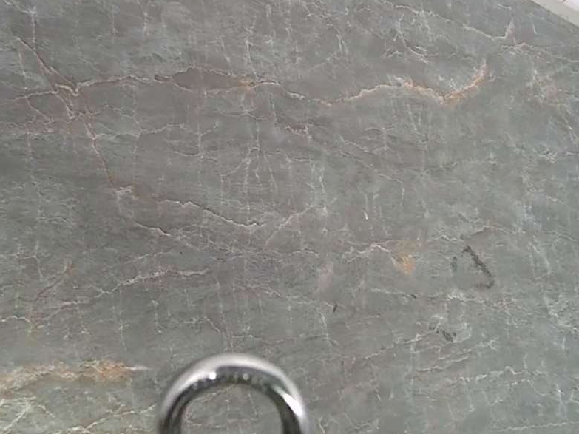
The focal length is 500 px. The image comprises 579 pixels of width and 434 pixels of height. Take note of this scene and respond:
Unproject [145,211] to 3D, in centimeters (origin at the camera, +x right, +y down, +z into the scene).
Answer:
(-9.4, -0.3, 31.1)

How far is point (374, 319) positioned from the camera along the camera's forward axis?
0.388 metres

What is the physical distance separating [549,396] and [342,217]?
24.8 cm

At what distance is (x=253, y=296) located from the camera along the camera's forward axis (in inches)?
13.37

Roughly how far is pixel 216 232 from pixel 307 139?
10.5 centimetres

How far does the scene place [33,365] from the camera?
0.859 feet

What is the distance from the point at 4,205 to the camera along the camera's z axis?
10.55 inches

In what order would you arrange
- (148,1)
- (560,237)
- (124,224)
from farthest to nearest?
(560,237), (148,1), (124,224)

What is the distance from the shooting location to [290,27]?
15.74 inches

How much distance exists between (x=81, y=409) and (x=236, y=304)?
113 mm

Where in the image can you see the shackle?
(234, 394)

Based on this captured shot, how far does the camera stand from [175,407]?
8.7 cm

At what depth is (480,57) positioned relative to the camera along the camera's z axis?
1.680ft

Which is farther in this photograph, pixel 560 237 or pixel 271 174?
pixel 560 237

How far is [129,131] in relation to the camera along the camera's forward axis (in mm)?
315

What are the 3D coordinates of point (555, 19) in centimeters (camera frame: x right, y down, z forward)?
(28.6, -20.3, 59.3)

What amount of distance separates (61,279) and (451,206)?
0.325 m

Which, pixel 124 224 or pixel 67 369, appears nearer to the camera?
pixel 67 369
